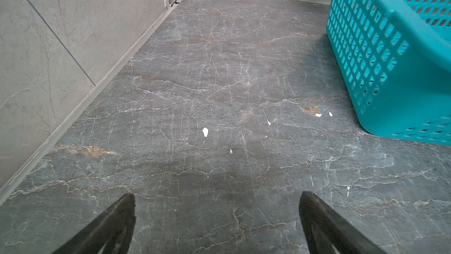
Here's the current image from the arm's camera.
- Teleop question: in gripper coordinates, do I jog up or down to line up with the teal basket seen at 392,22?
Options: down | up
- up
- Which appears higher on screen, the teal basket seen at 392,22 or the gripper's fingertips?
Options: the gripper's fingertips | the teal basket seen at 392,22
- the teal basket seen at 392,22
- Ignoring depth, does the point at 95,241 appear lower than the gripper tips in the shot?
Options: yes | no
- yes
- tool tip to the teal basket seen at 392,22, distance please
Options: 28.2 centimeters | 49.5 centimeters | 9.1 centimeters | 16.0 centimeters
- 16.0 centimeters
